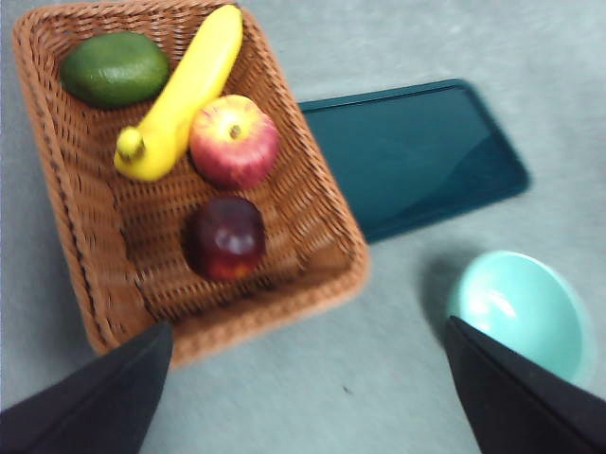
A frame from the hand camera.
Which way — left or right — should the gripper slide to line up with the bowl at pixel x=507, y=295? right
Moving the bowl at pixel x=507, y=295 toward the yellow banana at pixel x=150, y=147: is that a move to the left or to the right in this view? left
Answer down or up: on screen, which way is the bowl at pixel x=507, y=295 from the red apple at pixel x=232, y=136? down
